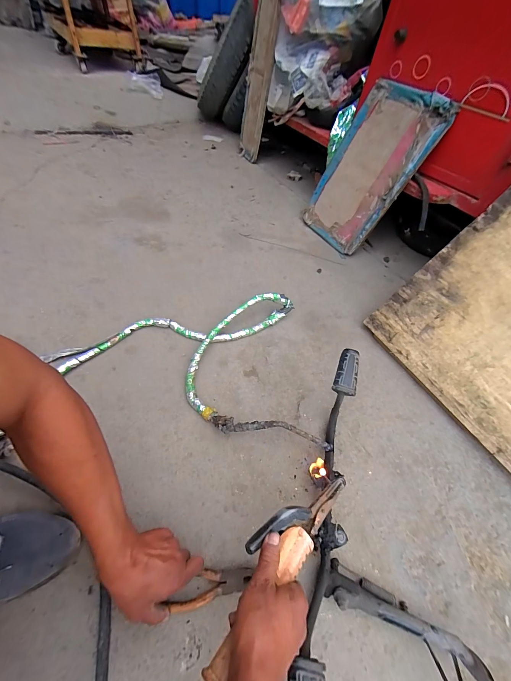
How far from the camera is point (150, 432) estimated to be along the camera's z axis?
553 mm

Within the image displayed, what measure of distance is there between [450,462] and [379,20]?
1294 millimetres

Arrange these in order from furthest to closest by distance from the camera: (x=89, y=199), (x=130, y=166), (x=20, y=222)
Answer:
(x=130, y=166) > (x=89, y=199) > (x=20, y=222)

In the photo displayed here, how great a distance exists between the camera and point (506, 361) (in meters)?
0.571

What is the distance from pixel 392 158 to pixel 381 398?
72.0 centimetres

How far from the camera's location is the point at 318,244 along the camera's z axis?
98.2 centimetres

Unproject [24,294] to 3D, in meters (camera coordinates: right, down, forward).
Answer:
(-0.609, -0.121, 0.714)

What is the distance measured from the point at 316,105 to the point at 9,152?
1223mm

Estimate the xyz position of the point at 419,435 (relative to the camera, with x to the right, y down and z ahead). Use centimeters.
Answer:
(36.6, 21.2, 60.3)

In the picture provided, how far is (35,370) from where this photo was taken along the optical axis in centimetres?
26.7

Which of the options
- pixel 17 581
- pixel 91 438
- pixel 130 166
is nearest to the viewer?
pixel 91 438

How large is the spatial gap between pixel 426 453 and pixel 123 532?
23.03 inches

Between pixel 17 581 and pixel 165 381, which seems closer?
pixel 17 581

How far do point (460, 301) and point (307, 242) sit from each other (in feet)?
1.725

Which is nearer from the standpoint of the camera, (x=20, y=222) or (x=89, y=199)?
(x=20, y=222)

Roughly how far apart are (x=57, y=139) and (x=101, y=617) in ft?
5.660

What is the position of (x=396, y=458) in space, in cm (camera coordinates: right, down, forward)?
(29.6, 24.8, 57.0)

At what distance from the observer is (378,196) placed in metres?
0.850

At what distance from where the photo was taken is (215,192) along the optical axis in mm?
1129

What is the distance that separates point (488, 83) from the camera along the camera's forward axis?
24.88 inches

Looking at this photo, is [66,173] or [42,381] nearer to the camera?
[42,381]

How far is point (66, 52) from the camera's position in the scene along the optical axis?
5.673ft

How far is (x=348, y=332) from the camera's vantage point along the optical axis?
766 millimetres
